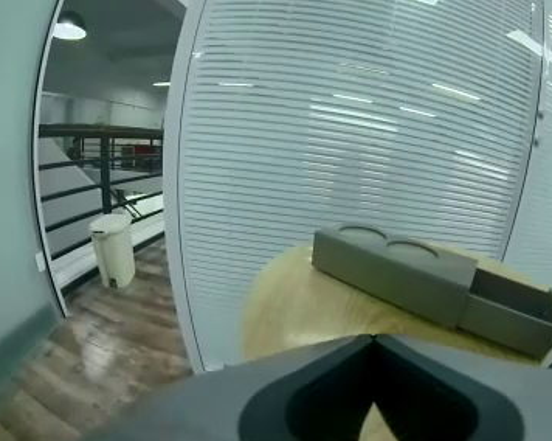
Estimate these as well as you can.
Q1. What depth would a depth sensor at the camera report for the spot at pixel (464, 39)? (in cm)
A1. 41.7 cm

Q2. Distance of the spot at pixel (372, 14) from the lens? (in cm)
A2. 47.8 cm

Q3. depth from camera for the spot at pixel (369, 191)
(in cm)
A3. 61.1 cm

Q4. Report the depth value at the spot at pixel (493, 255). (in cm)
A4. 55.9 cm

